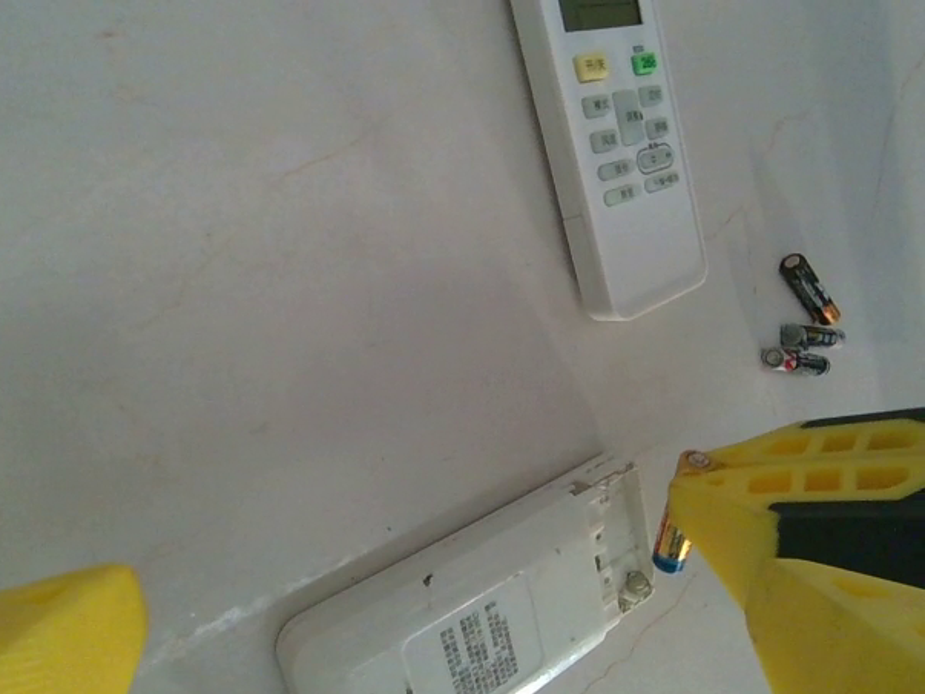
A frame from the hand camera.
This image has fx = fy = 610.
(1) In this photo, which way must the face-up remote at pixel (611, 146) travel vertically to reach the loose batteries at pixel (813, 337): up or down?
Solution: down
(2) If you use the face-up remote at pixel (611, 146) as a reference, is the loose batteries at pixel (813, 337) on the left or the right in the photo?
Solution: right
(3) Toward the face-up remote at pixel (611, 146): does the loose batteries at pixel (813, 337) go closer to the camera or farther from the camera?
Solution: closer
